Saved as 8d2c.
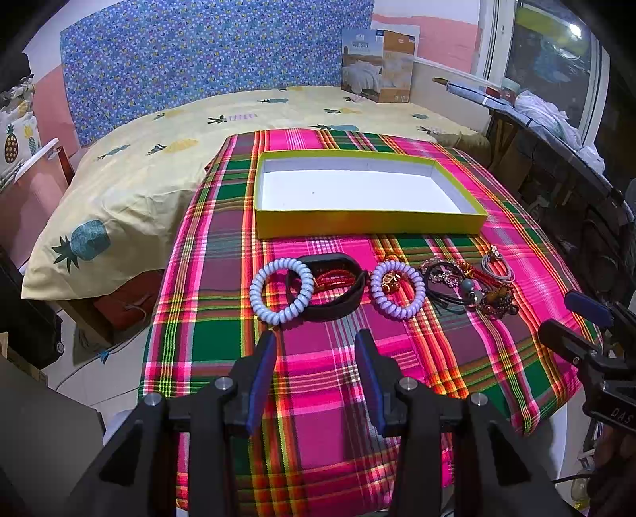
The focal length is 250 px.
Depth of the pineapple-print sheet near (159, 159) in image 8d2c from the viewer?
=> Approx. 52.2 centimeters.
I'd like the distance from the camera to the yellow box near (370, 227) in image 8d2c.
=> Approx. 24.0 centimeters.
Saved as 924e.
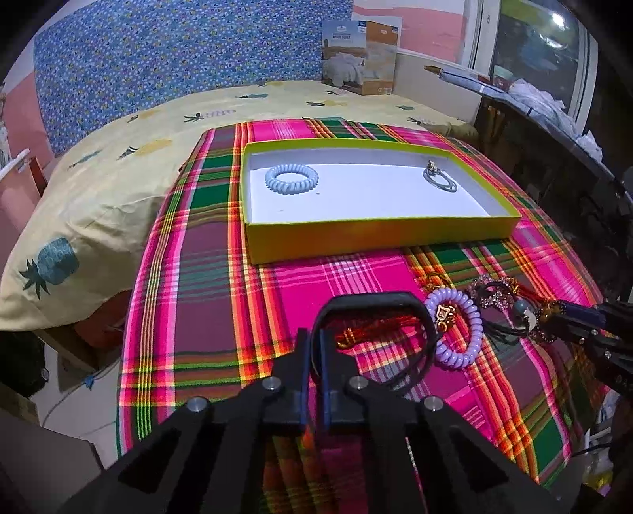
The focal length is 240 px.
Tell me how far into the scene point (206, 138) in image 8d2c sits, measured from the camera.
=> Approx. 62.2 centimeters.
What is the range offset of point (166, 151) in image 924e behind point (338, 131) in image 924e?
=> Approx. 10.3 centimeters.
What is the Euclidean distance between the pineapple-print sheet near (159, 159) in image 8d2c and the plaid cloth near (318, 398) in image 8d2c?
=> Approx. 69.5 centimeters.
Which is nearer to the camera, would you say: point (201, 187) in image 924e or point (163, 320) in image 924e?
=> Point (163, 320) in image 924e.
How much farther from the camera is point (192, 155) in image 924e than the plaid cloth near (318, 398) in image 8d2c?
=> 13.8 centimeters.
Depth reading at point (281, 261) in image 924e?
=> Approx. 16.4 centimeters.
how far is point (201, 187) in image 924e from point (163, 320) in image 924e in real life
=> Approx. 15.4 centimeters.
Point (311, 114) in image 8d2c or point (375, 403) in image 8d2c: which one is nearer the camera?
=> Point (375, 403) in image 8d2c.
